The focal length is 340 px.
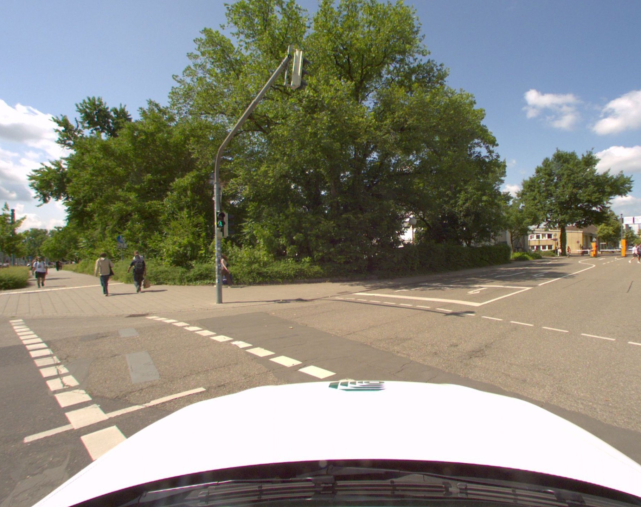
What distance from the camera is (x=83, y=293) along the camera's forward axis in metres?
16.2

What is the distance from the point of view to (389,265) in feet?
66.6

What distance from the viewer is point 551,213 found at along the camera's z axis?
53.6 m

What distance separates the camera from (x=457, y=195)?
28.6 meters

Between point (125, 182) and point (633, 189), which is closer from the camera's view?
point (125, 182)

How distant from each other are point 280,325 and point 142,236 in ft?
67.0

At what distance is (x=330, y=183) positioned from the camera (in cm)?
2034

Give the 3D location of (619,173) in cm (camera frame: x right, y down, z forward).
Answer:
(4609, -1218, 4830)

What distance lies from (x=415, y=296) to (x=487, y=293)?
262cm

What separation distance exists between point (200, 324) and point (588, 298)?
11156mm

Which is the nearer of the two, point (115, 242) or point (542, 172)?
point (115, 242)

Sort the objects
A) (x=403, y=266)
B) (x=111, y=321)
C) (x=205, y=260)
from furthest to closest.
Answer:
(x=403, y=266), (x=205, y=260), (x=111, y=321)

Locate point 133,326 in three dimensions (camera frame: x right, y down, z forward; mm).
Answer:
(-4182, 1644, 8204)

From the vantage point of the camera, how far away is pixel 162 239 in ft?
70.0

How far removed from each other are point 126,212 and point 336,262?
13.6m

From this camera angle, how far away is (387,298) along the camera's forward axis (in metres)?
11.5

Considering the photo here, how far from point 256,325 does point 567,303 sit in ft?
27.8

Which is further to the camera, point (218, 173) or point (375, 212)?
point (375, 212)

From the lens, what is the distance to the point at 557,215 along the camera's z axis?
173ft

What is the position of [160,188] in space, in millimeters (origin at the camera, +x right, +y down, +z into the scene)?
(-11337, -4591, 25676)

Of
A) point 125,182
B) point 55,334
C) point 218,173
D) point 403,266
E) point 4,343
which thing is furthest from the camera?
point 125,182

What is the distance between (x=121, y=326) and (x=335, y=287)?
31.1 ft

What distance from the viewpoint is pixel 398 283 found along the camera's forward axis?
17.3 meters
